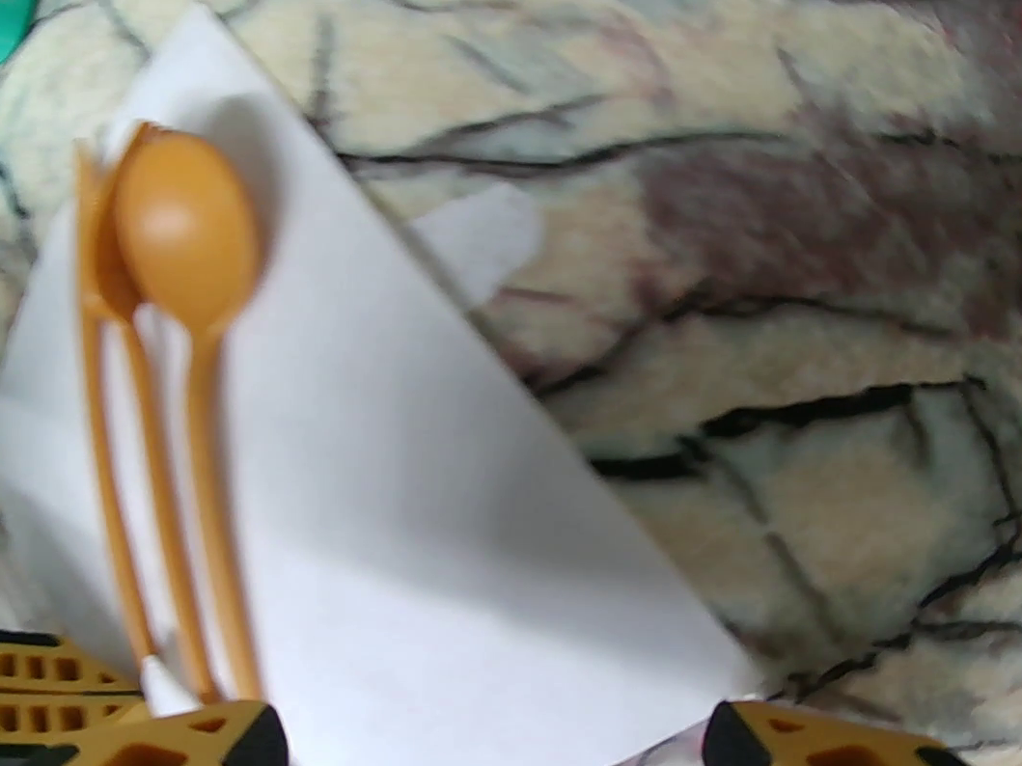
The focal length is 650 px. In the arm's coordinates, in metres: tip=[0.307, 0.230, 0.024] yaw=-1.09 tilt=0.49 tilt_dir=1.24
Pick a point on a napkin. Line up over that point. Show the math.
Napkin: pixel (473, 636)
Going straight down, the gripper lands at: (561, 621)
Error right in the picture ~ -0.018 m
Error up in the picture ~ -0.006 m
Picture right, in the arm's axes = (cos(yaw), sin(yaw)) = (cos(-1.09), sin(-1.09)) = (0.462, -0.887)
Picture up, in the arm's axes = (-sin(yaw), cos(yaw)) = (0.887, 0.462)
Move = error right * picture right + error up * picture up = -0.018 * (0.462, -0.887) + (-0.006) * (0.887, 0.462) = (-0.014, 0.013) m
New position = tip + move = (0.307, 0.230) + (-0.014, 0.013) = (0.293, 0.243) m
Length of the move = sqrt((-0.014)**2 + 0.013**2) = 0.019 m
Lined up before moving (within 0.02 m)? 0.019 < 0.02, so yes
